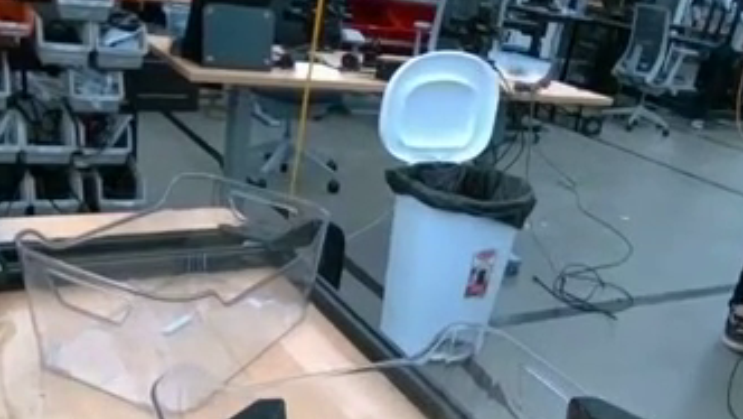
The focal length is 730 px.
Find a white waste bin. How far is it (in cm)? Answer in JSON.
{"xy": [464, 207], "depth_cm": 210.9}
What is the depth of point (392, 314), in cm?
238.9
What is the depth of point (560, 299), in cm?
298.4
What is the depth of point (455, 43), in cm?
364.5
